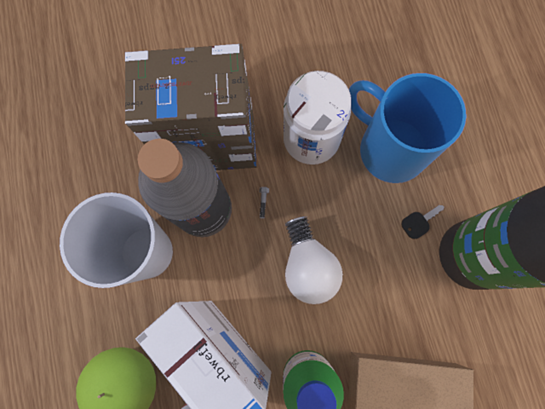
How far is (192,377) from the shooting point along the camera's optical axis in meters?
0.309

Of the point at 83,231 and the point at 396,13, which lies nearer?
the point at 83,231

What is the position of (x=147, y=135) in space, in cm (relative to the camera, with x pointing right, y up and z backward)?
(-11.0, 6.1, -39.0)

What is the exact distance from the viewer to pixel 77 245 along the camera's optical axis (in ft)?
1.321

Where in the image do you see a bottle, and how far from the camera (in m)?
(311, 383), 0.346 m

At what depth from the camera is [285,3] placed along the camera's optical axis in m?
0.553

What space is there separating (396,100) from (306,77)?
0.345 feet

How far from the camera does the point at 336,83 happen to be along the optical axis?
416mm

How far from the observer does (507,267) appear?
35.1 cm

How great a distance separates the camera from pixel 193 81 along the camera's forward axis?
36.8 cm

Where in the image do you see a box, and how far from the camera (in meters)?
(206, 358), 0.311 meters

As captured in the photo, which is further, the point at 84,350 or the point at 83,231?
the point at 84,350

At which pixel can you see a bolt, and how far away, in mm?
[263, 200], 494 mm

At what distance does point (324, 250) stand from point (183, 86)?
0.206m

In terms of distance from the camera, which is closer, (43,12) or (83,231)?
(83,231)

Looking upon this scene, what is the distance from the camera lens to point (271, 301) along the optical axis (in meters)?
0.478

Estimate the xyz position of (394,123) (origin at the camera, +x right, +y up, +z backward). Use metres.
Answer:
(0.142, 0.094, -0.513)

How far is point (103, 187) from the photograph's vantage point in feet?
1.669

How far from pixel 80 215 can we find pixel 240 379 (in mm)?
205

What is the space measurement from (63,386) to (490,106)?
56.8cm

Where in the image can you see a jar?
[315,117]
